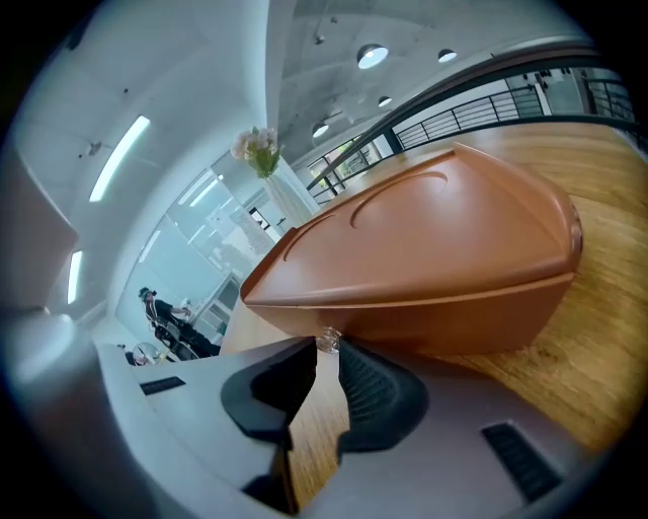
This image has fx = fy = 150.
What's the distance from my viewpoint to the spot at pixel 195,224 in m?
Answer:
2.2
Depth check: which is nearer the camera, the spot at pixel 189,223 or the box at 425,265?
Answer:
box at 425,265
Of the two, the spot at pixel 379,340 and the spot at pixel 195,275, which is closest to the camera?
Answer:
spot at pixel 379,340
Nearer to camera: the spot at pixel 237,246, or the spot at pixel 271,222?
Answer:
spot at pixel 237,246
Give me the range from the camera to the spot at pixel 368,263. In m, please.
Answer:
0.1
What's the spatial distance between the box at 425,265 and the spot at pixel 195,275 in m?
Answer:
3.4
